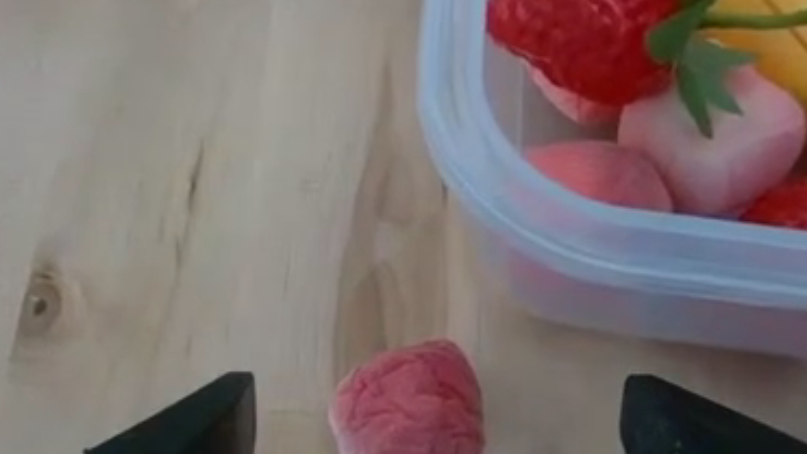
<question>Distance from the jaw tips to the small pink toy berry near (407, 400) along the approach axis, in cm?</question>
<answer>About 0.8 centimeters along the axis.</answer>
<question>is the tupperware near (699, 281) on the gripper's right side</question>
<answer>yes</answer>
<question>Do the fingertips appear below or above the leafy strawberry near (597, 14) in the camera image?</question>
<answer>The fingertips appear below the leafy strawberry near (597, 14) in the camera image.</answer>
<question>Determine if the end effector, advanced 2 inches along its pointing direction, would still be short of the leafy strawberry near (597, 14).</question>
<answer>no</answer>
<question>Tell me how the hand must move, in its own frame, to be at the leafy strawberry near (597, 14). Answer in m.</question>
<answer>Move the gripper 0.025 meters right, 0.057 meters up and 0.025 meters forward.</answer>
